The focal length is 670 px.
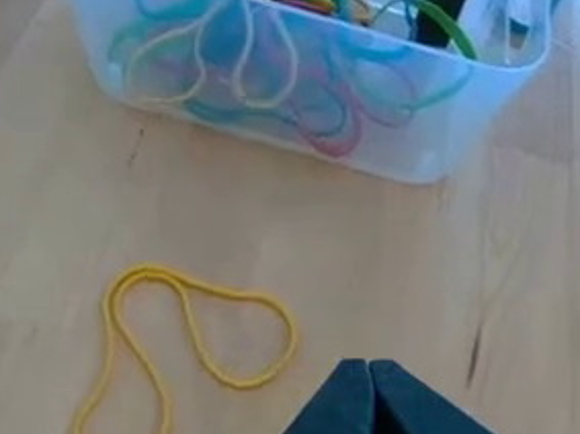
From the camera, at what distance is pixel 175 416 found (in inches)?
9.23

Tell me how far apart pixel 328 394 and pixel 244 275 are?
0.185m

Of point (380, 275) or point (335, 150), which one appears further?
point (335, 150)

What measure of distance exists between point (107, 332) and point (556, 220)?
214mm

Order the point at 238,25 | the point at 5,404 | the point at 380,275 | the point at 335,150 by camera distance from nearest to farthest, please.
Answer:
1. the point at 5,404
2. the point at 238,25
3. the point at 380,275
4. the point at 335,150

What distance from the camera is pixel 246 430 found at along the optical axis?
0.236 meters

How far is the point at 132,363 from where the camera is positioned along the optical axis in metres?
0.243

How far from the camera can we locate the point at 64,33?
1.083 ft

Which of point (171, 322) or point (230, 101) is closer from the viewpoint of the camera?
point (171, 322)

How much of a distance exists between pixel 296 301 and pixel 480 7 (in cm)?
23.2

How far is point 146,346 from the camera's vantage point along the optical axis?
24.7 cm

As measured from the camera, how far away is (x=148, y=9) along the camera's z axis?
258 millimetres

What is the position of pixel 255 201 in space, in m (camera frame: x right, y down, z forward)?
(-0.015, -0.006, 0.295)

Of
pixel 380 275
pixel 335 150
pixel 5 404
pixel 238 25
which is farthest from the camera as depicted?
pixel 335 150

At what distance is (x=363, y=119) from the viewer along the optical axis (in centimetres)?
28.5

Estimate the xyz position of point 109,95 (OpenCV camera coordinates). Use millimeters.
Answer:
(-83, -55, 309)

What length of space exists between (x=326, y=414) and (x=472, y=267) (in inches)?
8.96

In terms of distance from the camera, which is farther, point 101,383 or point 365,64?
point 365,64

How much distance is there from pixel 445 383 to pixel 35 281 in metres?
0.166

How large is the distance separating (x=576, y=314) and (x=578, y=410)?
0.045 m

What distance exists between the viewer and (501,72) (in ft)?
0.812

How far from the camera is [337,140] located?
301 mm

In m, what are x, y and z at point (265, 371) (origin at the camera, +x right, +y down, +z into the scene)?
(-0.010, 0.059, 0.251)
